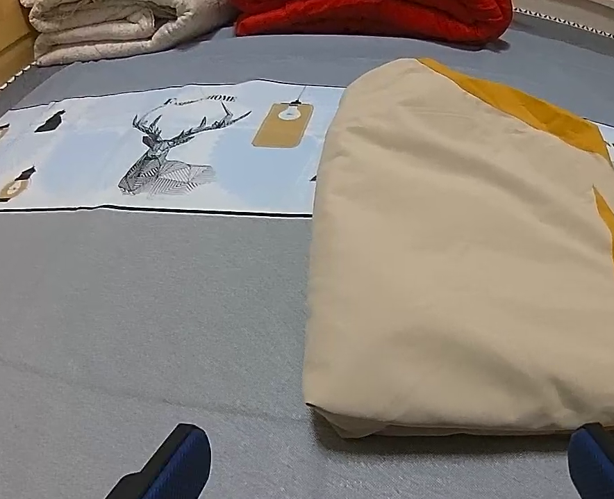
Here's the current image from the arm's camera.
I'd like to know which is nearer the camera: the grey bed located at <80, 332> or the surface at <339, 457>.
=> the surface at <339, 457>
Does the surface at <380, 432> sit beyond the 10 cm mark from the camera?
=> yes
